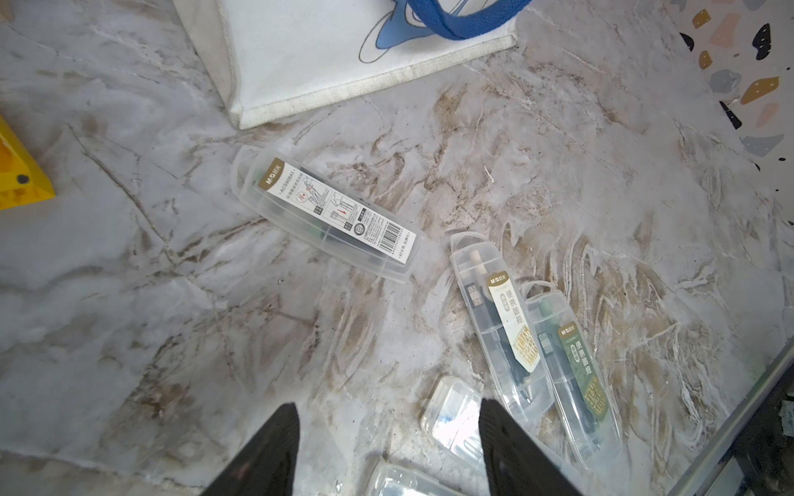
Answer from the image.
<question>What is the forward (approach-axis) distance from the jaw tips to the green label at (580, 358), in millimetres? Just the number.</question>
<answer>104</answer>
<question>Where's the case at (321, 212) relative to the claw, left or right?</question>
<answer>left</answer>
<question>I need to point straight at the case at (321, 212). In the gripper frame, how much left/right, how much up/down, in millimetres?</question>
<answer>left by 49; up by 27</answer>
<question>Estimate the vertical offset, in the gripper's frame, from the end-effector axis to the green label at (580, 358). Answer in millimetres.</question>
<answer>down by 83</answer>
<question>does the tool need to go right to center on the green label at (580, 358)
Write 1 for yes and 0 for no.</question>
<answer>1</answer>
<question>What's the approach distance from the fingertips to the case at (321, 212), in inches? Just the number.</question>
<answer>4.8</answer>
